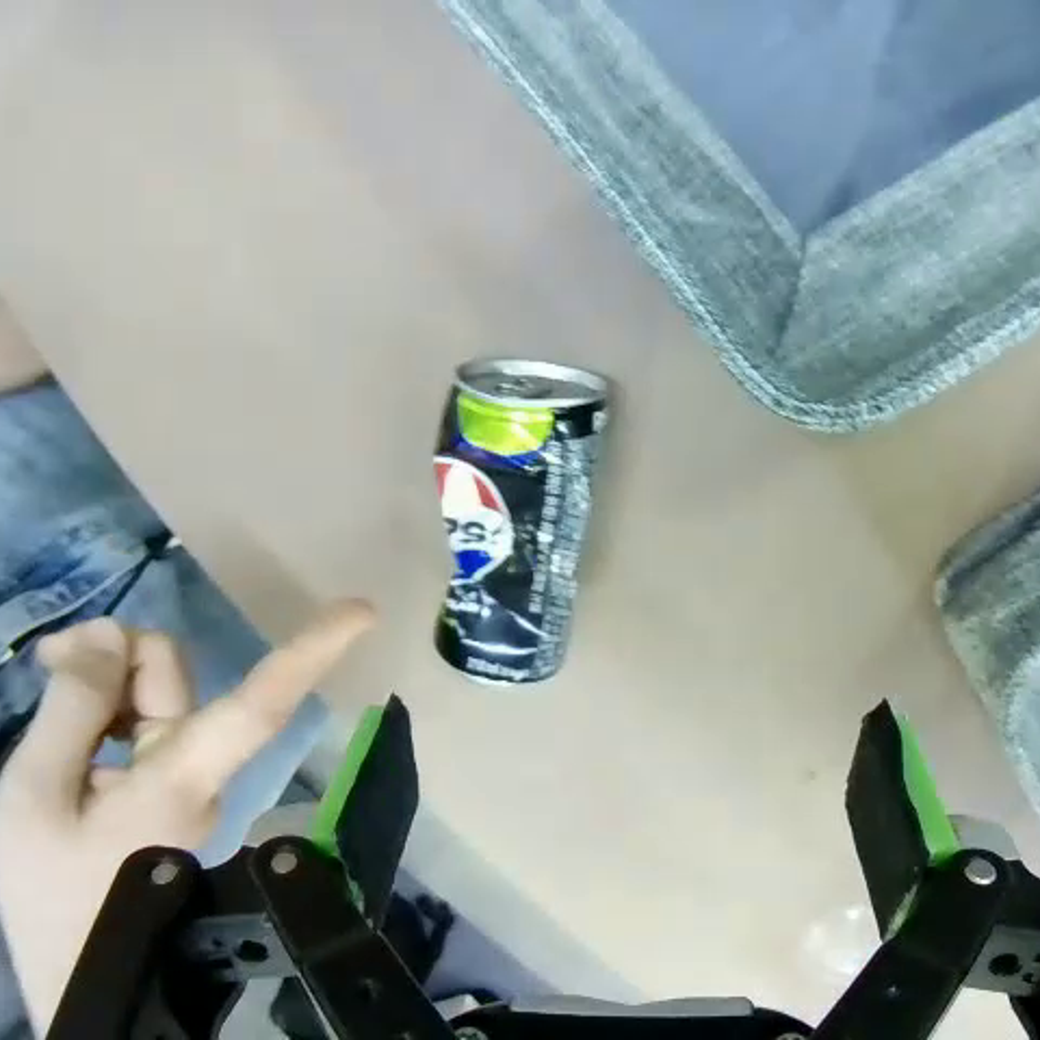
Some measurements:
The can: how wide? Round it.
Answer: 0.05 metres.
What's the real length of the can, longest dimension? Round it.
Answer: 0.12 metres.
